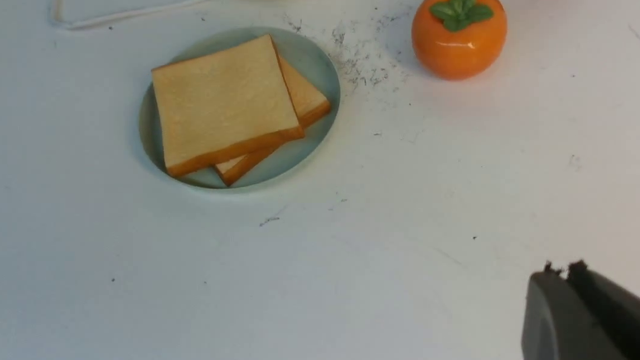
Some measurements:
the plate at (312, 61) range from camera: 53.5 cm.
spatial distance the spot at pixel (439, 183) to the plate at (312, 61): 18.1 cm.
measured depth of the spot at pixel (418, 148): 46.9 cm.
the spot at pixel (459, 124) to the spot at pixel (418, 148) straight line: 4.4 cm.
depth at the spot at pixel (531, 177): 43.5 cm.
